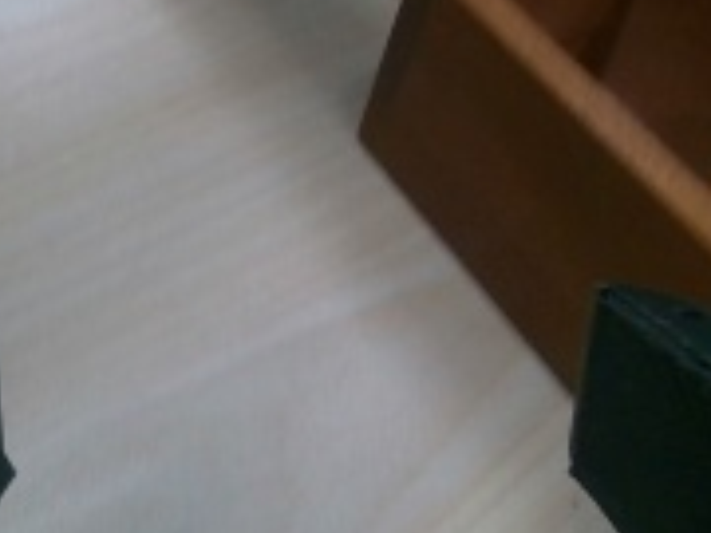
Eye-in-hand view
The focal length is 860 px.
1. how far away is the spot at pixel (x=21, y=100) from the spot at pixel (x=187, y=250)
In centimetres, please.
It comes to 5.4 centimetres.
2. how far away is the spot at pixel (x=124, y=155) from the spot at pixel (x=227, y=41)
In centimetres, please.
It comes to 4.4 centimetres.
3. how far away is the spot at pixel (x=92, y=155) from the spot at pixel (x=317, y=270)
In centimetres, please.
It comes to 5.5 centimetres.
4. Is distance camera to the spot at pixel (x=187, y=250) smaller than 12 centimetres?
No.
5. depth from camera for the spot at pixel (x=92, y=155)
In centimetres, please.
18.2 centimetres.
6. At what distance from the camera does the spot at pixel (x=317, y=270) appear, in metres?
I'd say 0.180 metres.
